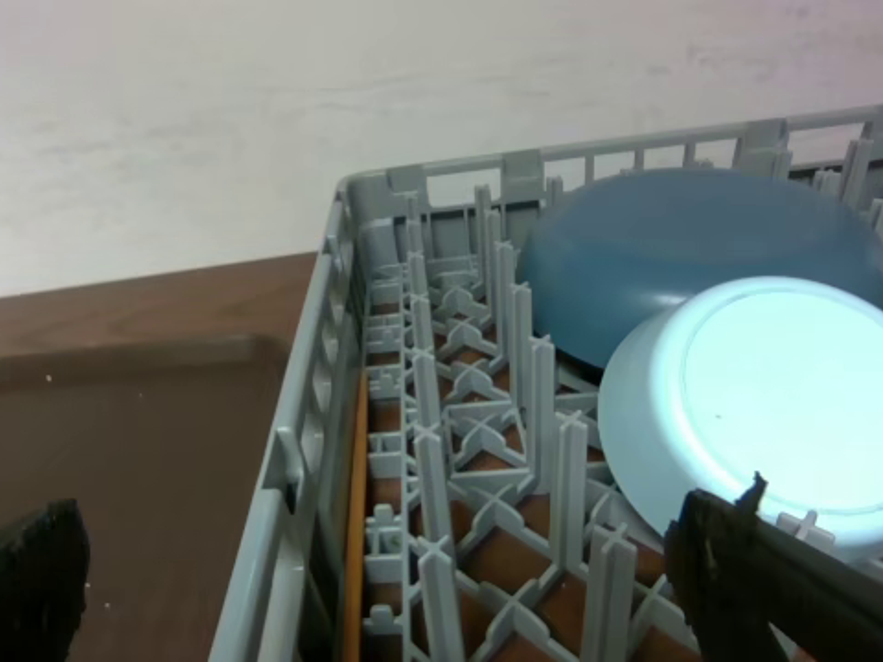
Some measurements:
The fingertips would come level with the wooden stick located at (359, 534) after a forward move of 0.14 meters.
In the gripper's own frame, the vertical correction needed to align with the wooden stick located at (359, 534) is 0.13 meters down.
